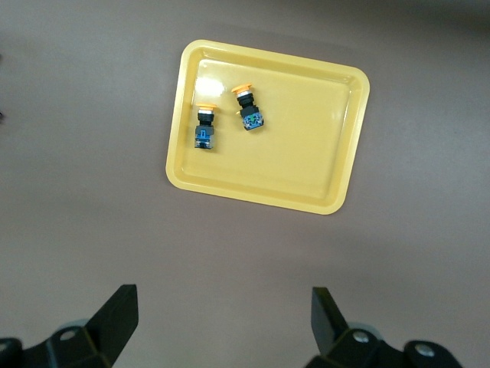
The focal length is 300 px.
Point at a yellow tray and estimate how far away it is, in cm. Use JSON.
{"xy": [292, 162], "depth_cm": 56.3}
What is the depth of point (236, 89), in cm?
51.4
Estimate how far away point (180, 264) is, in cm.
59.6
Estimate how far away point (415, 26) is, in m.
0.521
